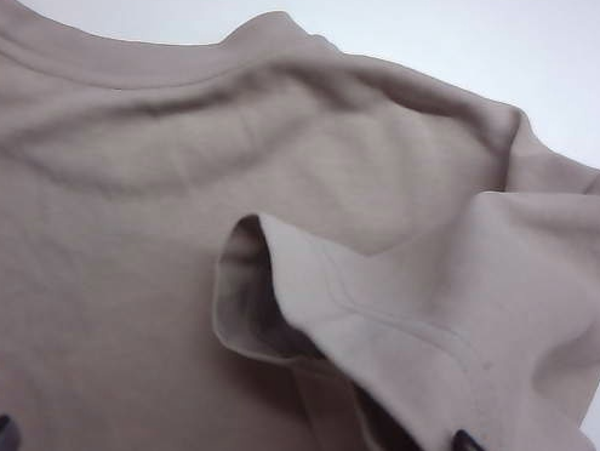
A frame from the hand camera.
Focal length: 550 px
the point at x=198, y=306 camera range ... 0.260 m.
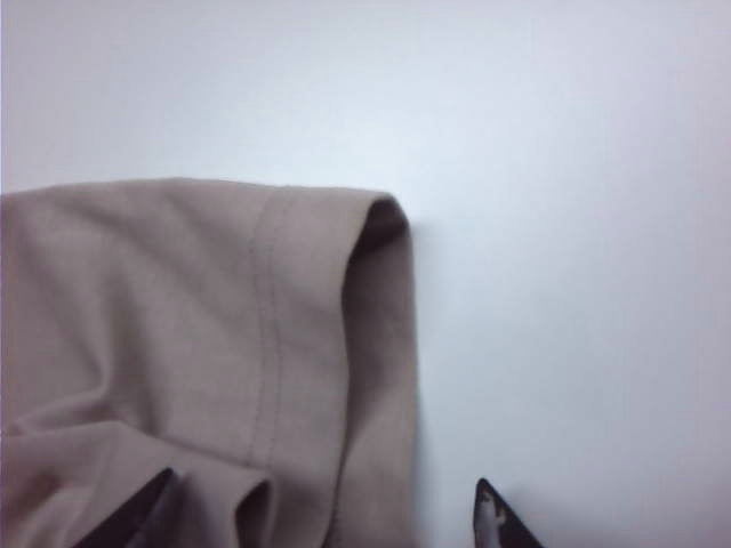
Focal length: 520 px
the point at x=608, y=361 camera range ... 0.116 m.
